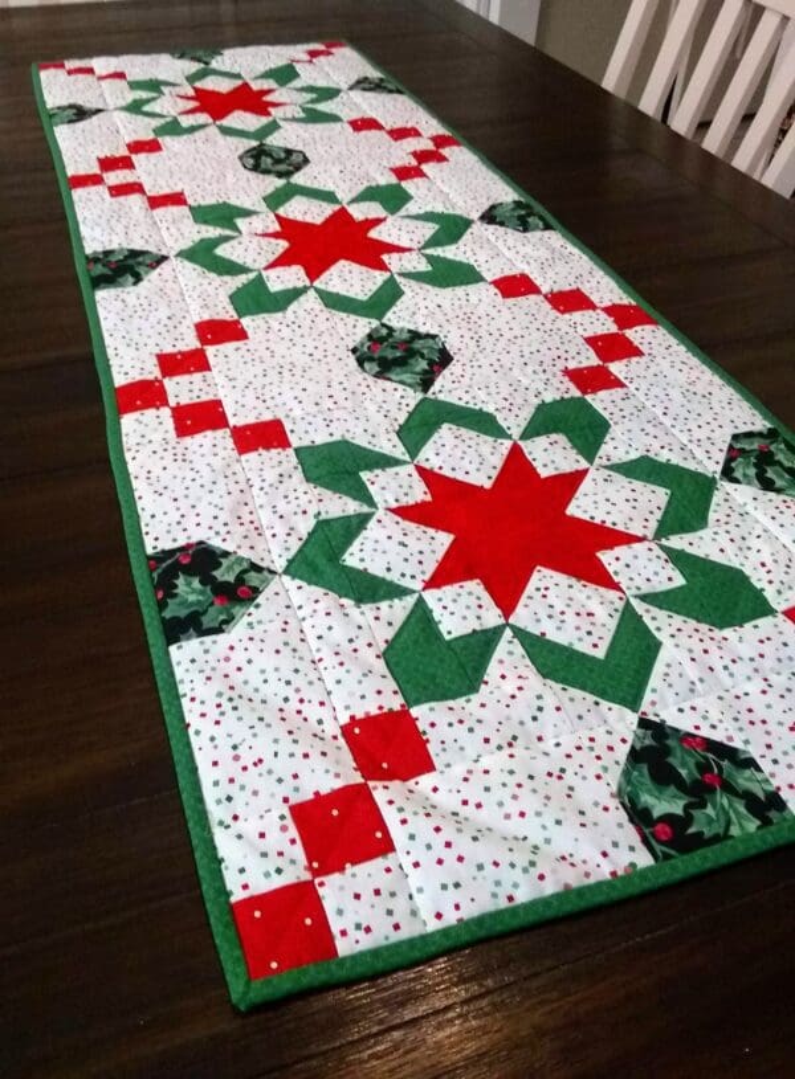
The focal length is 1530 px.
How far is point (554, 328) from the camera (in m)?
1.17
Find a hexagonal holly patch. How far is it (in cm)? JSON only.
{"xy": [403, 356], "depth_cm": 113.4}
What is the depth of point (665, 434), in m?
1.06
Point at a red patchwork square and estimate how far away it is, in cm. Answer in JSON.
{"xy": [341, 829], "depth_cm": 80.8}
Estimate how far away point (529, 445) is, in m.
1.05
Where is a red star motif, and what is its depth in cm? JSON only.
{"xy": [512, 528], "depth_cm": 97.6}
